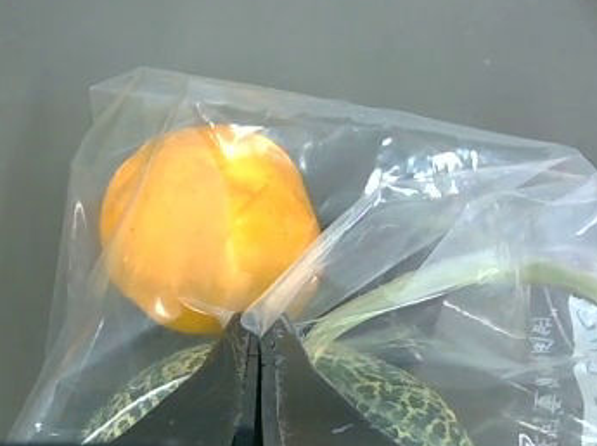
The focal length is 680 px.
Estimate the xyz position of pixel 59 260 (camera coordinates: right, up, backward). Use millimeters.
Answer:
(-86, -13, -238)

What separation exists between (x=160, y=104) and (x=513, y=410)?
7.30 inches

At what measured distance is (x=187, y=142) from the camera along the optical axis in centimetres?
21.5

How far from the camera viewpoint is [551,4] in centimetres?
33.0

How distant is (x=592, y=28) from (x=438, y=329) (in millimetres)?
171

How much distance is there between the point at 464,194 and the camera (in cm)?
28.8

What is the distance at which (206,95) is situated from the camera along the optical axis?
0.876ft

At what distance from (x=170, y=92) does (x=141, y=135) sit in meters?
0.023

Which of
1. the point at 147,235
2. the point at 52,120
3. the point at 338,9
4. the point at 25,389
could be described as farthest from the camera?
the point at 338,9

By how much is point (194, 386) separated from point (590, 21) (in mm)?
306

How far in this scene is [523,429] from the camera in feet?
0.897

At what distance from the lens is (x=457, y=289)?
0.274m

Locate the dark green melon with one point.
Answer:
[393,403]

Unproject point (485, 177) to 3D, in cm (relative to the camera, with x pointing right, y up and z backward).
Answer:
(7.9, 1.9, -29.3)

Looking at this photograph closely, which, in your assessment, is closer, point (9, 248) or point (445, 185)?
point (9, 248)

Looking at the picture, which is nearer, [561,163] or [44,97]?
[44,97]

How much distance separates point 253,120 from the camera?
0.883 ft

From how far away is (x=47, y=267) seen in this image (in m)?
0.237
